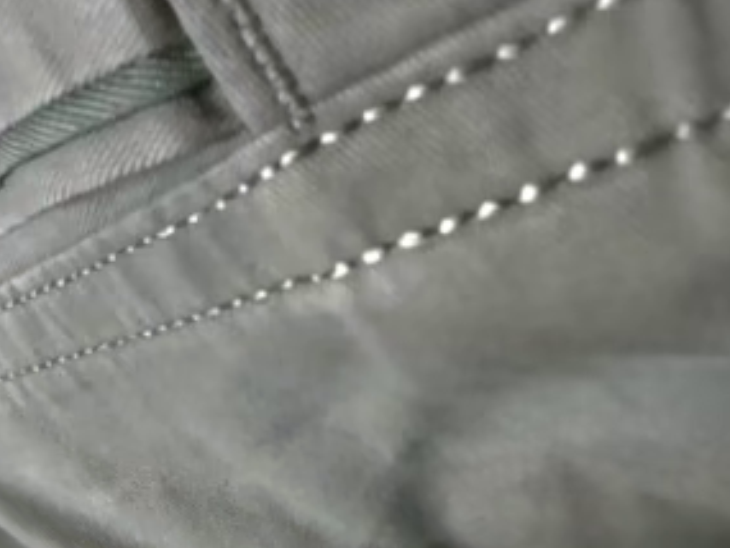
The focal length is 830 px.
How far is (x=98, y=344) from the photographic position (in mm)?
105

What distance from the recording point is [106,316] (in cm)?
10.1

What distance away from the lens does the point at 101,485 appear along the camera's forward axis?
0.379 feet

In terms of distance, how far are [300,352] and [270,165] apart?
21mm

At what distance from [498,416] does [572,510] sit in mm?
11

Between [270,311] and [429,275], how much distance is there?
0.020m

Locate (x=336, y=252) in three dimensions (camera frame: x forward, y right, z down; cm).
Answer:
(8.0, -0.3, -0.2)

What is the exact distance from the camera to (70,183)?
0.099 meters

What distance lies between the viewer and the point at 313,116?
0.076 meters

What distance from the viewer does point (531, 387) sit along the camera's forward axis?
3.05 inches

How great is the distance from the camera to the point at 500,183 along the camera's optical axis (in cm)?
7.0

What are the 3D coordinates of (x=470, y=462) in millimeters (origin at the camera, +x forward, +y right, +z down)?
(83, 11, 19)

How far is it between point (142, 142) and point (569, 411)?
0.173ft

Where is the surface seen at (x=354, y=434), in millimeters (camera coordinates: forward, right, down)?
(92, -1, 18)

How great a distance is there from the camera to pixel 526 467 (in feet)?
0.262

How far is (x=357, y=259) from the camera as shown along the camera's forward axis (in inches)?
3.09

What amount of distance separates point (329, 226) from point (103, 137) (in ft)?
0.104
